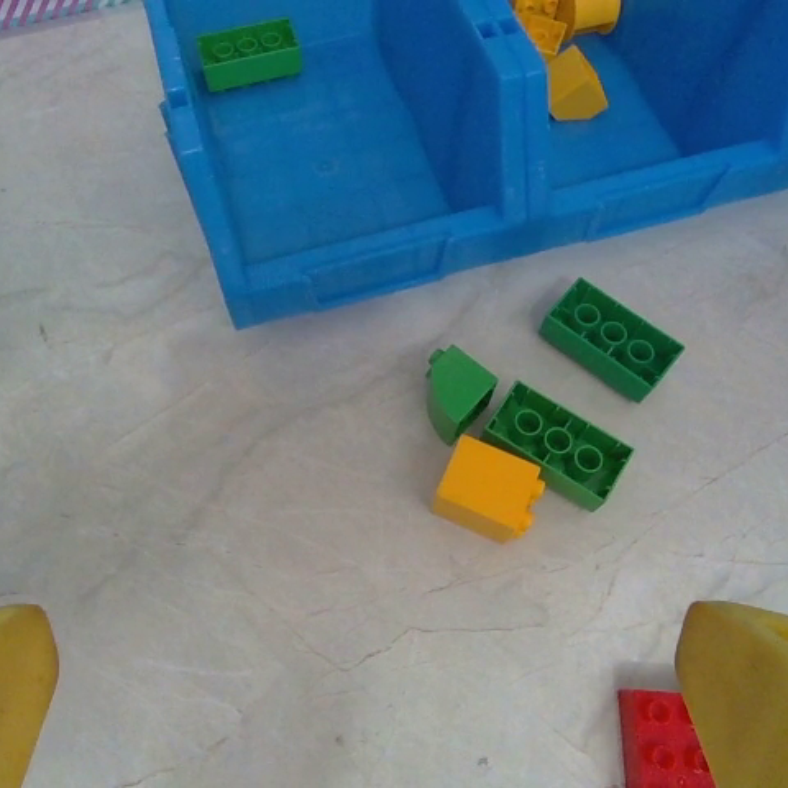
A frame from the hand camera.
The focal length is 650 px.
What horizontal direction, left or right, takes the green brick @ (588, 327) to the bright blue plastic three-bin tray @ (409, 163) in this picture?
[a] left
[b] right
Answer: a
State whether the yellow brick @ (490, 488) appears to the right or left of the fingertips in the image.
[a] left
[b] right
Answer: b
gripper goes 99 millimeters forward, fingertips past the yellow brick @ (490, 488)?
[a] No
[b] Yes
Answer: a
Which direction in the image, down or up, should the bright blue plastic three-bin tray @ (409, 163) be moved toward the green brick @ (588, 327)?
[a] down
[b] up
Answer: a
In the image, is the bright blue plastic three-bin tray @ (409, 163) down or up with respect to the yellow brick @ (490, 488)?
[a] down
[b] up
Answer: b
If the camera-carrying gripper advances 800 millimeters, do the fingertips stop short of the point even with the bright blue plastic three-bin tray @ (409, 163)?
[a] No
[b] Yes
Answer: a
